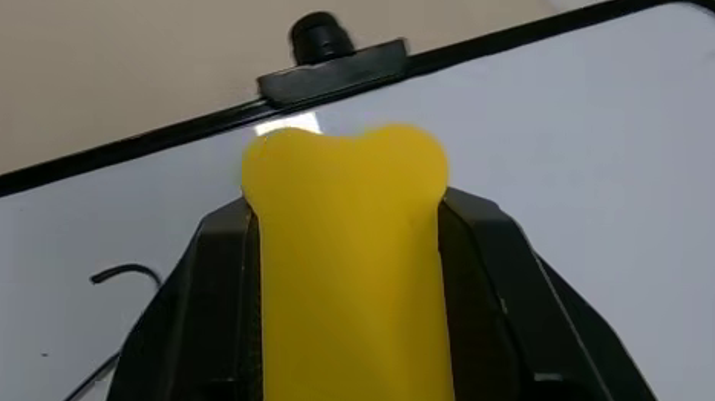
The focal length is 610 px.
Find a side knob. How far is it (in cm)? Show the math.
Pixel: (322, 37)
Edges: (292, 43), (345, 30)
Span in pixels = √((345 − 292)² + (43 − 30)²) = 55 px
Physical span ≈ 1.2 cm
Distance = focal length × physical span ÷ span in pixels = 610 × 1.2 ÷ 55 = 13.3 cm
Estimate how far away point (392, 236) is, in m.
0.09
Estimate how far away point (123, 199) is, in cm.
11.7
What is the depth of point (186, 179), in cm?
11.9
